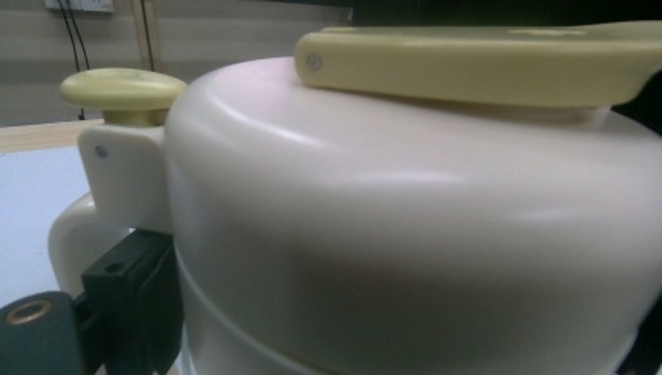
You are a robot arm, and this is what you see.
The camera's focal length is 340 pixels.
[request] For this image, is the point at (x=139, y=242) less than 0.05 metres away from the camera? Answer in JSON.
[reply] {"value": false}
[request] Who's farther from the camera here, the point at (x=130, y=310) or the point at (x=194, y=55)? Answer in JSON.
[reply] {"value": "point at (x=194, y=55)"}
[request] How far from the camera would you say the point at (x=231, y=46) is? Use m. Answer in JSON.
[reply] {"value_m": 1.38}
[request] What depth would a depth sensor at the camera report for the point at (x=124, y=355)? Use m. Answer in JSON.
[reply] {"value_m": 0.07}
[request] How far is the point at (x=191, y=71) from where the picture was taken? Use m. Answer in JSON.
[reply] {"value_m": 1.35}
